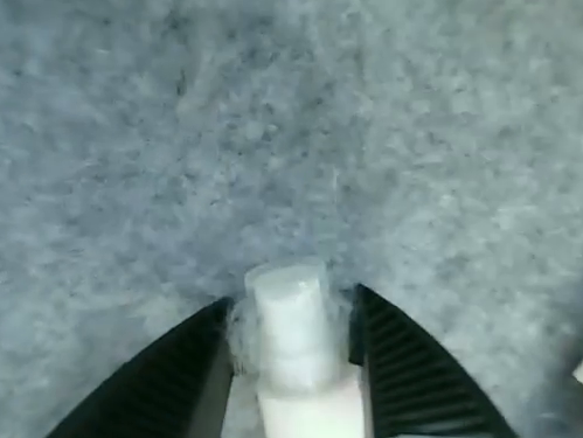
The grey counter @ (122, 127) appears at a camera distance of 9.7 cm.
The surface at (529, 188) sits 11.1 cm from the camera.
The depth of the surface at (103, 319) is 10.7 cm.
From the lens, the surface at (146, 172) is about 10.0 cm away.
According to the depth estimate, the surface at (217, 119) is 9.9 cm from the camera.
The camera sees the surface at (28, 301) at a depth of 10.4 cm.
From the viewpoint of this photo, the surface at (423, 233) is 11.1 cm away.
